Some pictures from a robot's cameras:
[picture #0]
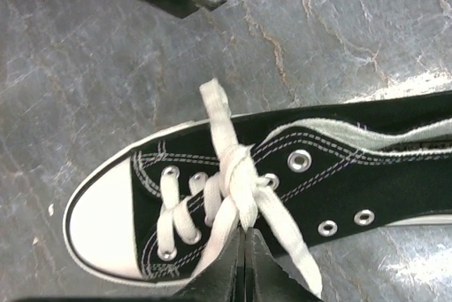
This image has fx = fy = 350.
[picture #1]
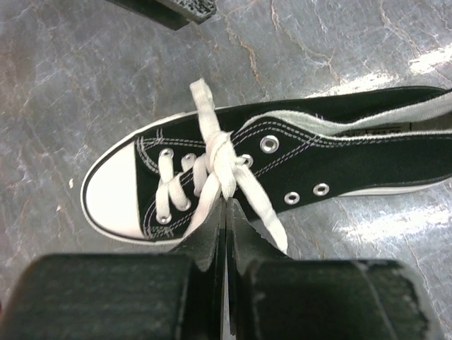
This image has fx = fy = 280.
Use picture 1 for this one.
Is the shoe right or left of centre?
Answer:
Right
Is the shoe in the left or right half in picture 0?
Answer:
Right
